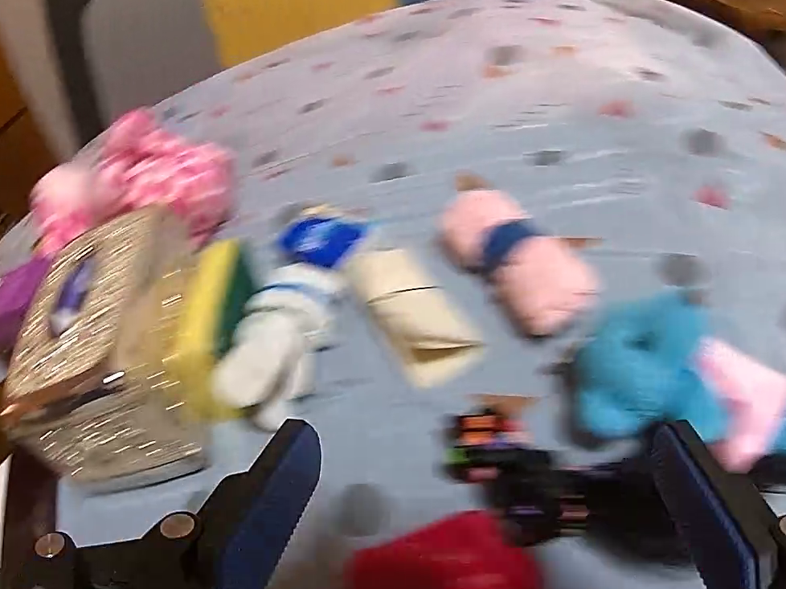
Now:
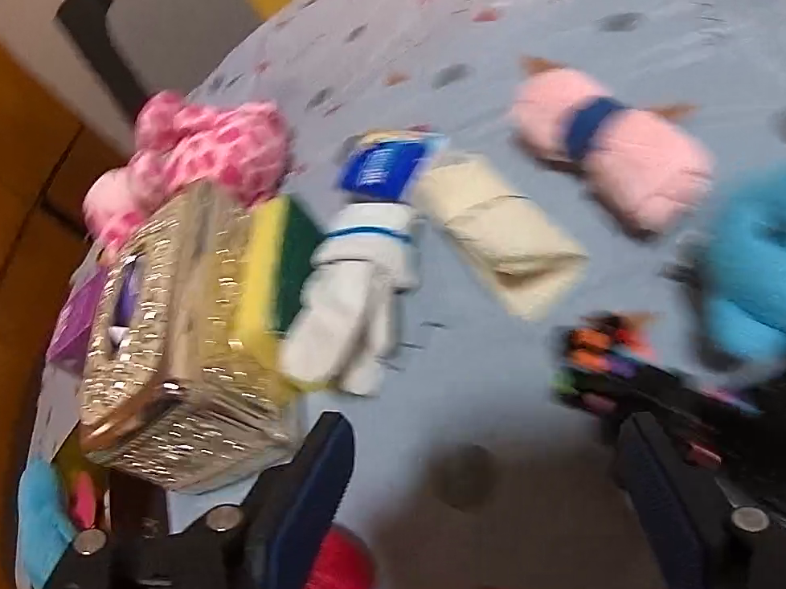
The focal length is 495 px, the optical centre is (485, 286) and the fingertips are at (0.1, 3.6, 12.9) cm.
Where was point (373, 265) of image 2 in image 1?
[304, 320]
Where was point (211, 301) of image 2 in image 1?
[154, 316]
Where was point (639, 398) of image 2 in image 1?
[519, 466]
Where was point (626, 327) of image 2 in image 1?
[510, 410]
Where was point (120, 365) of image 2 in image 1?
[61, 348]
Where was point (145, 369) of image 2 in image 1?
[88, 358]
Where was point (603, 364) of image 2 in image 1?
[488, 440]
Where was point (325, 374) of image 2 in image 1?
[248, 403]
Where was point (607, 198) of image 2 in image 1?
[509, 304]
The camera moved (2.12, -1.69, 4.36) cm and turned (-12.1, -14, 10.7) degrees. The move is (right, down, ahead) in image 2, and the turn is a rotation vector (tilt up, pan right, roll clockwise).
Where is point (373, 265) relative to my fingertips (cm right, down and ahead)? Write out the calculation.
Same point in image 1: (304, 320)
Lens distortion: too large to triangulate
Depth ≈ 26.2 cm
Right of the camera = (x - centre x) * depth / focal length = (373 - 485) * 26.2 / 495 = -5.9 cm
Down from the camera = (y - centre y) * depth / focal length = (265 - 286) * 26.2 / 495 = -1.1 cm
From the fingertips = (right, down, depth) - fingertips = (-5.9, -1.1, 26.2) - (0.1, 3.6, 12.9) = (-6.0, -4.7, 13.3) cm
Between the fingers? no
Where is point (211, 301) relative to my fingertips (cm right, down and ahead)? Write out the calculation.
Same point in image 1: (154, 316)
Lens distortion: too large to triangulate
Depth ≈ 23.0 cm
Right of the camera ≈ -14.3 cm
Down from the camera ≈ 0.8 cm
From the fingertips = (right, down, depth) - fingertips = (-14.3, 0.8, 23.0) - (0.1, 3.6, 12.9) = (-14.4, -2.8, 10.1) cm
Between the fingers? no
